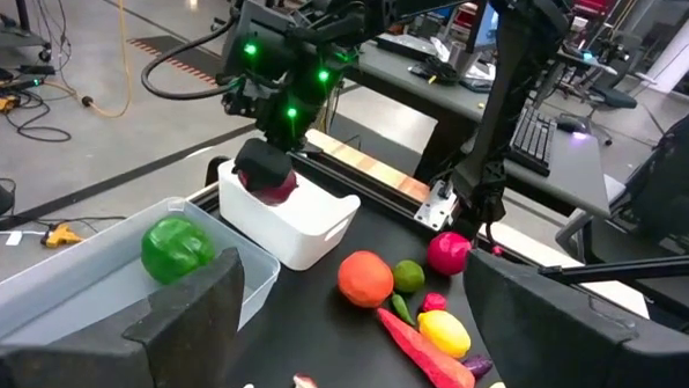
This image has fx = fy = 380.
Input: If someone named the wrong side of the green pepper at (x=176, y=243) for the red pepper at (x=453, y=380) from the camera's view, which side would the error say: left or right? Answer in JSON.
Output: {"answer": "left"}
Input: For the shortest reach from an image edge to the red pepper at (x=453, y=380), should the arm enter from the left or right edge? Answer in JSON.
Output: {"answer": "right"}
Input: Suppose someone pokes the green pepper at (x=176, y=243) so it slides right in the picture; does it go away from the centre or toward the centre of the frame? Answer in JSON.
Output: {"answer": "toward the centre"}
